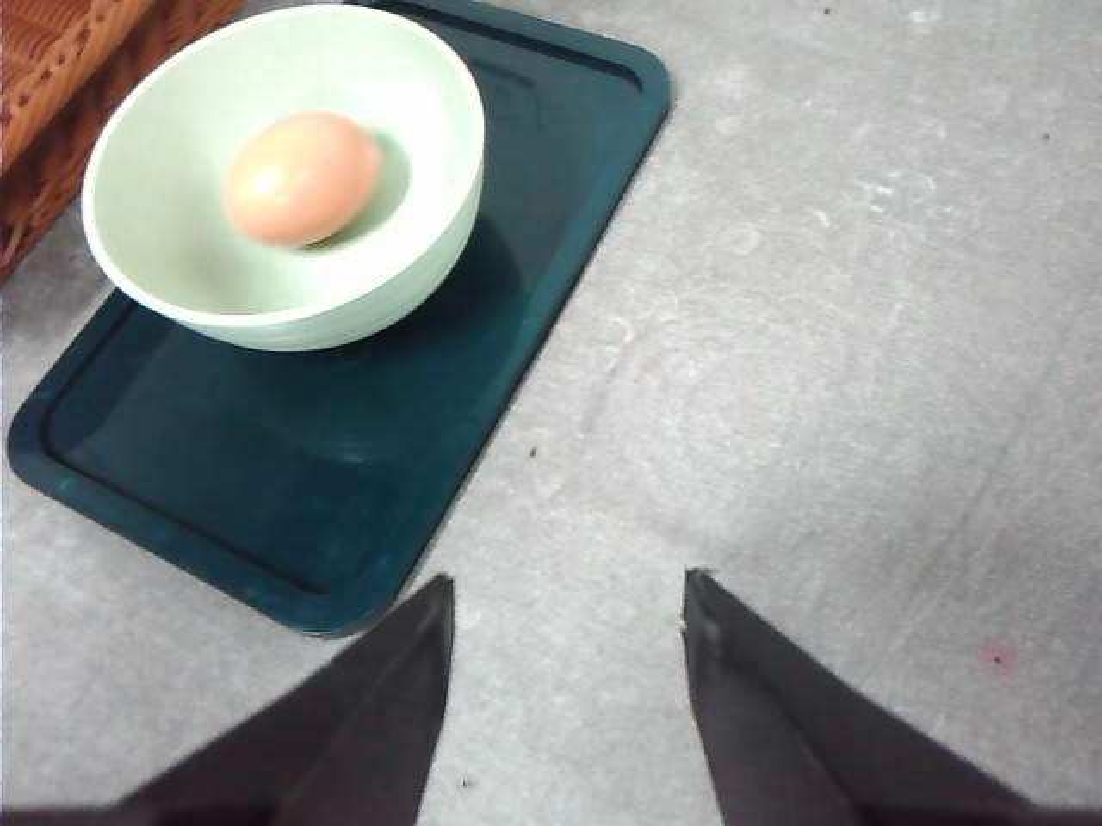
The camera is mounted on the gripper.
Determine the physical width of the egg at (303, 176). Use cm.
5.7 cm, roughly.
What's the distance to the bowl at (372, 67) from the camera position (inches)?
It's about 11.3 in away.
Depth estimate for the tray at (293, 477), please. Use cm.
Estimated at 27.4 cm.
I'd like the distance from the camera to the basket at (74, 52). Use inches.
11.1 in from the camera.
